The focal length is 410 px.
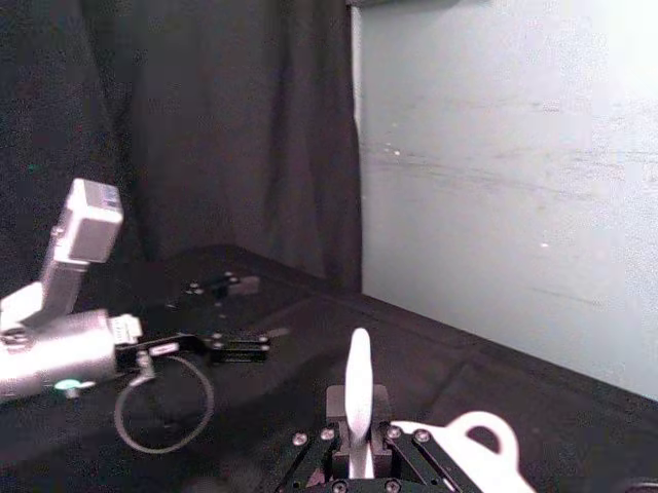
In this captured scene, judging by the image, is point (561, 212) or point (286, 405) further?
point (561, 212)

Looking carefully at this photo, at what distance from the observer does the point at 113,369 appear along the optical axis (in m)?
0.33

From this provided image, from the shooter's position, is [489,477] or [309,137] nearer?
[489,477]

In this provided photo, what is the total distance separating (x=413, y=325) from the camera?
57.3 centimetres

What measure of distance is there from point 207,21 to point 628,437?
0.85 meters

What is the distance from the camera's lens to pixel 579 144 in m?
0.66

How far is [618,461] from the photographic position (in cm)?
36.5

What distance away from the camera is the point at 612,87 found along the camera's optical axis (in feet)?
2.01

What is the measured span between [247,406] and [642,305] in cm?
66.4

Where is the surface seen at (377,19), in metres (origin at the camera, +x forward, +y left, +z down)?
(0.824, -0.102, -0.469)

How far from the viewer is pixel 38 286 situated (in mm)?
287

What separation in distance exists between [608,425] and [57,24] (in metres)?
0.88

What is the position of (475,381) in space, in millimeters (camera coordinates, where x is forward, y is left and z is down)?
(462, -169, 154)

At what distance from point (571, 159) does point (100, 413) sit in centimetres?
77.1

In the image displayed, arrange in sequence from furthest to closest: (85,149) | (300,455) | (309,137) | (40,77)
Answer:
(309,137) > (85,149) > (40,77) > (300,455)

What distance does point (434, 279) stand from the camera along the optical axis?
0.93m

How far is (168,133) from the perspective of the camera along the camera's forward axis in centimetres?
75.6

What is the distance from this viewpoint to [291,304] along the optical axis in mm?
639

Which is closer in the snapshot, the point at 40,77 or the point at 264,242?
the point at 40,77

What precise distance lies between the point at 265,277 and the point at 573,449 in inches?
20.24

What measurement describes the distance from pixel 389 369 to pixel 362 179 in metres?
0.58

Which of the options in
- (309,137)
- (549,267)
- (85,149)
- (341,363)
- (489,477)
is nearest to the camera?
(489,477)

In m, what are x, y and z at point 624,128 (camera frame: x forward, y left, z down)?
(0.619, -0.457, -0.183)
